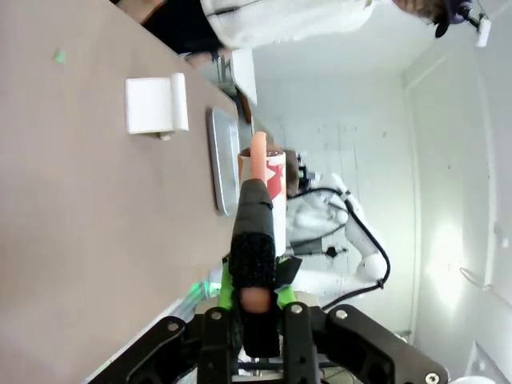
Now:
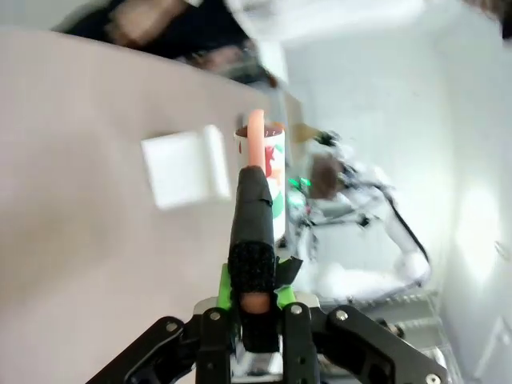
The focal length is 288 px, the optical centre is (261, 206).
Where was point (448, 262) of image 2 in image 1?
[419, 299]
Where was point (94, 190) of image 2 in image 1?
[85, 90]
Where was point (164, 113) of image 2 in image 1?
[145, 69]
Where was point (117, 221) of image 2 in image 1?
[95, 121]
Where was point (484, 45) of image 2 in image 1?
[451, 78]
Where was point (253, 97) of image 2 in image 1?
[223, 99]
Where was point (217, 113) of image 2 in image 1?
[188, 93]
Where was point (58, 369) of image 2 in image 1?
[13, 200]
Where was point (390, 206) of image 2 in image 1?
[348, 207]
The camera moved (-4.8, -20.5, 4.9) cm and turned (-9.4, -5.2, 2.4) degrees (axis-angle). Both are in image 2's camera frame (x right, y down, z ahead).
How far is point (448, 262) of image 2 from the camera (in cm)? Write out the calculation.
In image 1: (419, 299)
Lens distortion: too large to triangulate
Depth ≈ 357.5 cm
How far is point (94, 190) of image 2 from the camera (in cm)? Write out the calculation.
In image 1: (85, 90)
Lens distortion: too large to triangulate
Depth ≈ 29.8 cm
